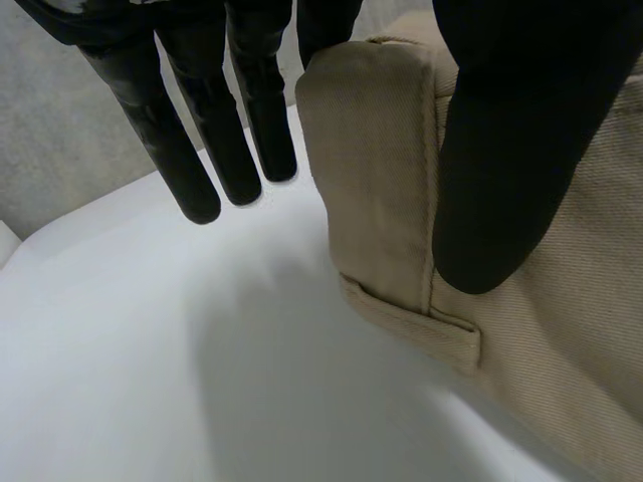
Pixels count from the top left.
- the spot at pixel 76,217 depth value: 20 in.
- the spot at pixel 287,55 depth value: 21 in.
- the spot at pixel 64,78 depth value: 18 in.
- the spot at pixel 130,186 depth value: 21 in.
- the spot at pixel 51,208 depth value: 20 in.
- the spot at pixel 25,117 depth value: 18 in.
